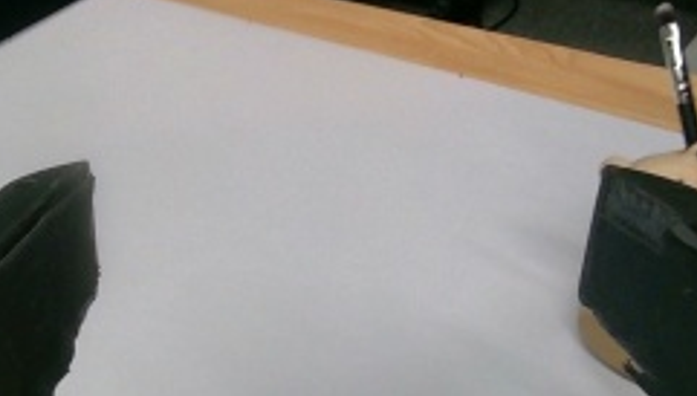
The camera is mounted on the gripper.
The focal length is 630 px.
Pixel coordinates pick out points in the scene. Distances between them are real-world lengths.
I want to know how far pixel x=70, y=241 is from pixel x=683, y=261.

The distance of pixel x=70, y=241 from pixel x=683, y=261 is about 7.6cm.

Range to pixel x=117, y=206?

The camera sees pixel x=117, y=206 at a depth of 37.1cm.

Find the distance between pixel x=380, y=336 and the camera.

Along the camera's viewing axis, pixel x=380, y=336 is 29.2cm out.

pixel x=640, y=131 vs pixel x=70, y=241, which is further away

Comparing how far pixel x=640, y=131 and pixel x=70, y=241 are from the camera, the farther is pixel x=640, y=131.

